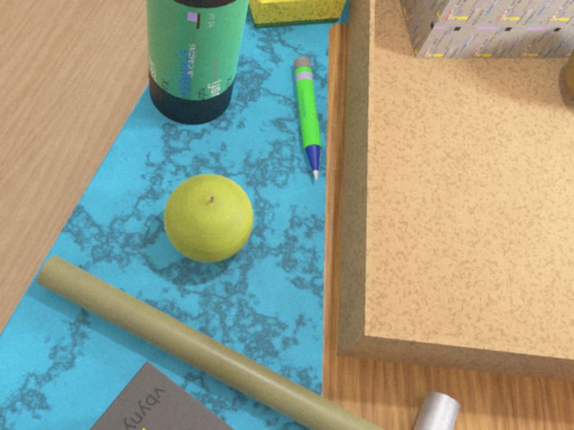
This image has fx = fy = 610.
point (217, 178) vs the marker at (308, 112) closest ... point (217, 178)
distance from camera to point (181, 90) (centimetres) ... 50.3
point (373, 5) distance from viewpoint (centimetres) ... 54.7
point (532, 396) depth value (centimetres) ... 50.5
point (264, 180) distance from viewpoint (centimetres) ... 54.1
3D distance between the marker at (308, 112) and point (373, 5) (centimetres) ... 11.1
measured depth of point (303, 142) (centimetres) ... 55.5
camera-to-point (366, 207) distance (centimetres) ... 46.4
